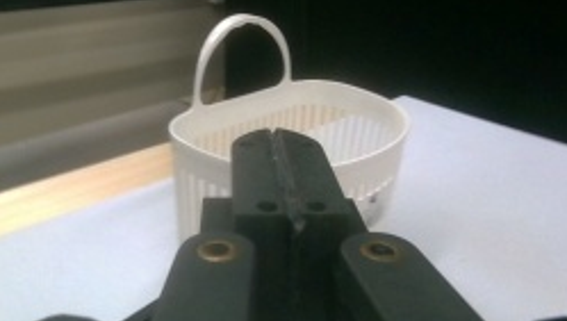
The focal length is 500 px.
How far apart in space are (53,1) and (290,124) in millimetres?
833

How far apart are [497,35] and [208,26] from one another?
0.98 metres

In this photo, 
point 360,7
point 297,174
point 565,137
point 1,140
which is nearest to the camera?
point 297,174

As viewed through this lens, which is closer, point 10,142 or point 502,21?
point 502,21

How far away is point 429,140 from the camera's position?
55.1 centimetres

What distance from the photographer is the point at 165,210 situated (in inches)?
15.19

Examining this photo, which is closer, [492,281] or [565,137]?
[492,281]

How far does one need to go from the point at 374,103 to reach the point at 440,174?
0.511 feet

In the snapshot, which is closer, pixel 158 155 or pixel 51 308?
pixel 51 308

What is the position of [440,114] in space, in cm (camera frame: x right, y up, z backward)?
(18.7, 5.6, -62.3)

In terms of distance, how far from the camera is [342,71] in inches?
65.65

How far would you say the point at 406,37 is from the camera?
145.8 cm

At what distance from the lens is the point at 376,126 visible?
1.172 feet

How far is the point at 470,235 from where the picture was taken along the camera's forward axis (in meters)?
0.40

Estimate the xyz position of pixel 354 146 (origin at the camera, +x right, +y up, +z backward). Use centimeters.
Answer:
(5.1, 1.1, -37.9)

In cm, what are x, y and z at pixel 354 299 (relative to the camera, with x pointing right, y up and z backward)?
(0.9, -1.9, -6.9)

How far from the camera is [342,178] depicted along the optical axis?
0.865ft

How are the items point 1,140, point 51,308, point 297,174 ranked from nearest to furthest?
point 297,174 → point 51,308 → point 1,140

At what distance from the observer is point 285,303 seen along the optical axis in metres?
0.08

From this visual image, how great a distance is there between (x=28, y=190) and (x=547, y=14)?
3.729ft

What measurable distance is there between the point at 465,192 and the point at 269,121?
0.20 metres

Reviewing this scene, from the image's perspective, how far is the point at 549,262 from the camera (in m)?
0.37

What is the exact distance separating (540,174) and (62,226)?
16.96 inches
